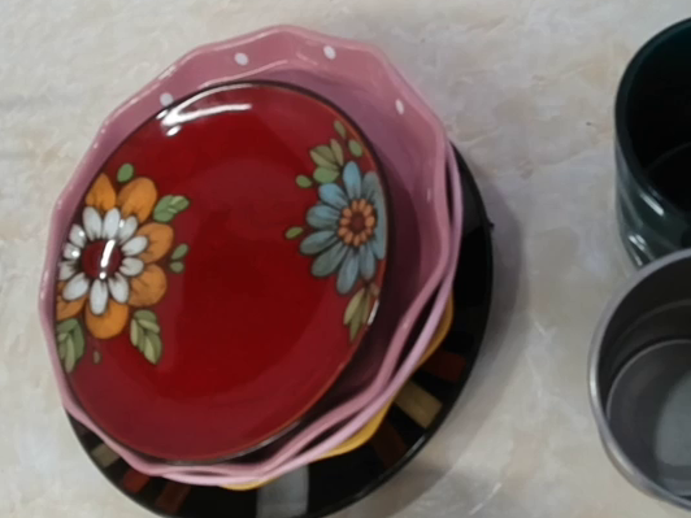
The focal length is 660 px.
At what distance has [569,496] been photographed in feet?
0.81

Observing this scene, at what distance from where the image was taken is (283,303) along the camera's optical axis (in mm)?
247

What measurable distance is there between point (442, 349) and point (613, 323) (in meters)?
0.08

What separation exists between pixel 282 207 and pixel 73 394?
11.7 centimetres

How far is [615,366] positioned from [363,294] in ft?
0.34

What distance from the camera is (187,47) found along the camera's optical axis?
41.1 centimetres

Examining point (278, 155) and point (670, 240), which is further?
point (278, 155)

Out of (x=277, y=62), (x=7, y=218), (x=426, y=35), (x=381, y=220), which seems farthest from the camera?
(x=7, y=218)

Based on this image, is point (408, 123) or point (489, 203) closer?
point (408, 123)

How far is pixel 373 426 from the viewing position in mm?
238

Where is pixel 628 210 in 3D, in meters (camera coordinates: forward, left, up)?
(0.228, -0.102, 0.017)

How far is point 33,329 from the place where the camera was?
1.207ft

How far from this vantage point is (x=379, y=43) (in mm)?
359

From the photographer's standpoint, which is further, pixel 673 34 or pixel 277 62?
pixel 277 62

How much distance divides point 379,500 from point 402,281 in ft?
0.34

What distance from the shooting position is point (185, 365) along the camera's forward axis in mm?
256

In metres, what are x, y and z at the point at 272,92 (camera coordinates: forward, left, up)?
(0.268, 0.030, 0.069)

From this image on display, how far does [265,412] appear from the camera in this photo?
8.99 inches

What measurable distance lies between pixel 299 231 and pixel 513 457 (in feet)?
0.41

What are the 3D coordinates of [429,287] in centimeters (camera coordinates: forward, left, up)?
(22.0, -2.8, -1.0)

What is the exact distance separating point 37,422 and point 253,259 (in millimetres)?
183

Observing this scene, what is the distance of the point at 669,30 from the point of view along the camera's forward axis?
0.685 feet

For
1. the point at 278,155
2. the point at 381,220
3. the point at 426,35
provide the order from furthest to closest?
the point at 426,35
the point at 278,155
the point at 381,220
